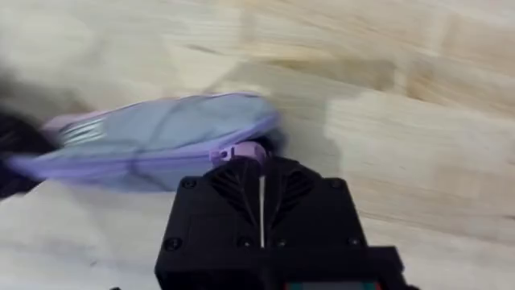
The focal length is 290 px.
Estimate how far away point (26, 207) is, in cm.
30.5
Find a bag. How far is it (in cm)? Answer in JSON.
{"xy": [156, 141], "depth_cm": 23.0}
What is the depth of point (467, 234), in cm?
33.9
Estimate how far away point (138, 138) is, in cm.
23.4
